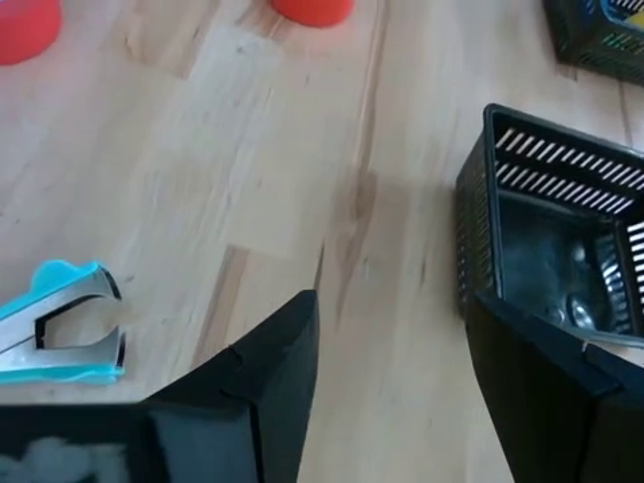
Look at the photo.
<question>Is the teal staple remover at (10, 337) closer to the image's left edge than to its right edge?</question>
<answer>Yes.</answer>
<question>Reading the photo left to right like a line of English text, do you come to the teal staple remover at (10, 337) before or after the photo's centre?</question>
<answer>Before.</answer>
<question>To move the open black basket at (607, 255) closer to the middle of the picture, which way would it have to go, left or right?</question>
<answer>Left.</answer>
